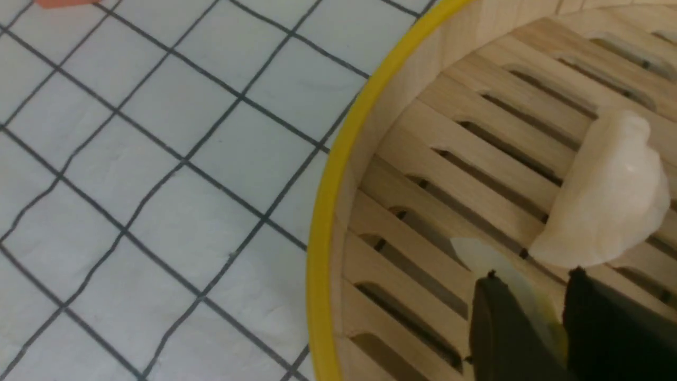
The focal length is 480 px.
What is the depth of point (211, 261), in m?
0.204
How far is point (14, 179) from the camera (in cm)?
23.8
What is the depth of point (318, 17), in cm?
23.8
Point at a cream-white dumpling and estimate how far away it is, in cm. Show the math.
Position in the image: (603, 200)
Edges: (579, 266), (649, 127)
Size in pixels = √((649 - 579)² + (266 - 127)²) = 156 px
Physical size ≈ 4.8 cm
Distance from the camera = focal length × physical size / size in pixels = 480 × 4.8 / 156 = 14.8 cm
